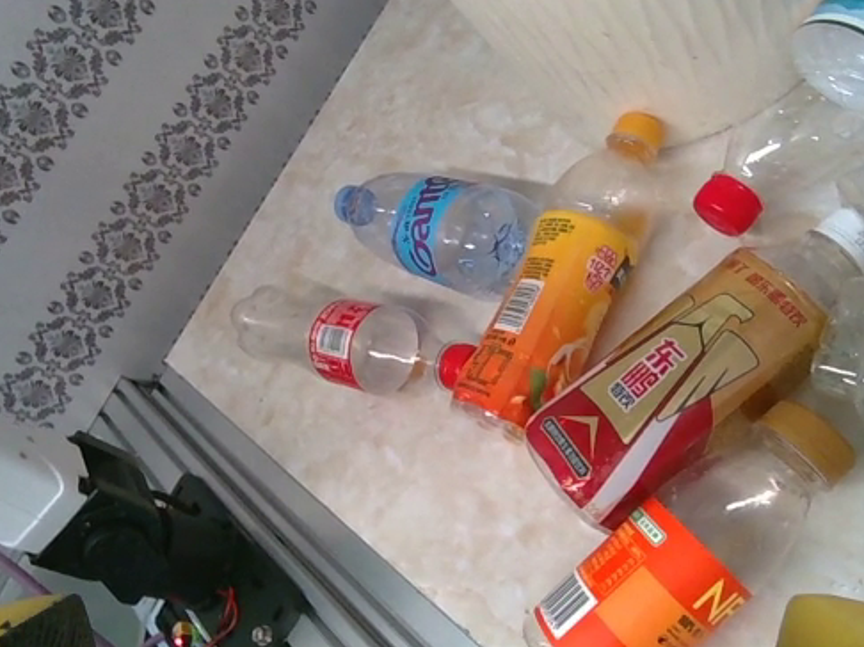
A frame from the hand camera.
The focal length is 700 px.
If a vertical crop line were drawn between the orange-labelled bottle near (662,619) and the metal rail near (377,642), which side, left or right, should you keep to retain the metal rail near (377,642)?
left
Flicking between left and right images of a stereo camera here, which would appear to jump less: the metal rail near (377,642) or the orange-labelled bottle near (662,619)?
the metal rail
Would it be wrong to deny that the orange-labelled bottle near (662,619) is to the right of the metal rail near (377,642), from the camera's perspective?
yes
